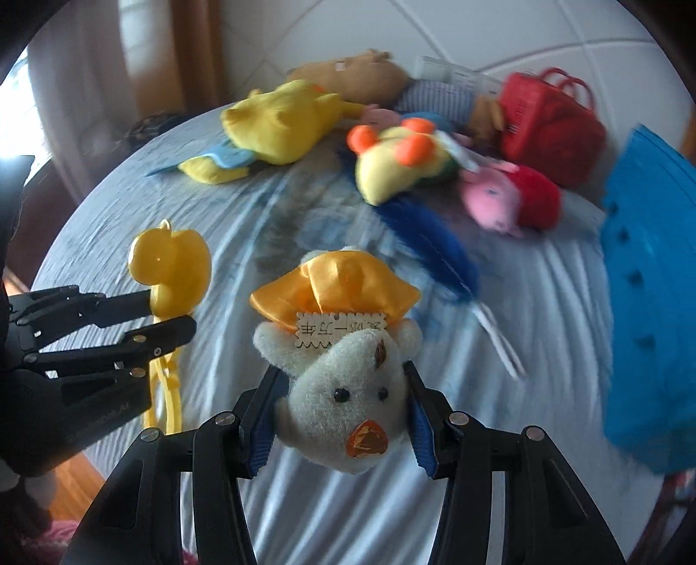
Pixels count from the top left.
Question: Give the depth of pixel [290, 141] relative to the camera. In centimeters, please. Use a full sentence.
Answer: Pixel [290, 141] has a depth from the camera of 34.0 cm.

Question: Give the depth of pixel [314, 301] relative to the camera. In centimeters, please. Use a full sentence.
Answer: Pixel [314, 301] has a depth from the camera of 11.6 cm.

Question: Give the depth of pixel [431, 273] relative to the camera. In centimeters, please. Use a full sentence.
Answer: Pixel [431, 273] has a depth from the camera of 29.5 cm.

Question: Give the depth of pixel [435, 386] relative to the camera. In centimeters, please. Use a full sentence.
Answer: Pixel [435, 386] has a depth from the camera of 23.1 cm.

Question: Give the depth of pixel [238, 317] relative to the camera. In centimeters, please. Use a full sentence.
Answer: Pixel [238, 317] has a depth from the camera of 25.8 cm.

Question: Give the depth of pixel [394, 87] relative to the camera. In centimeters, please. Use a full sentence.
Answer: Pixel [394, 87] has a depth from the camera of 42.1 cm.

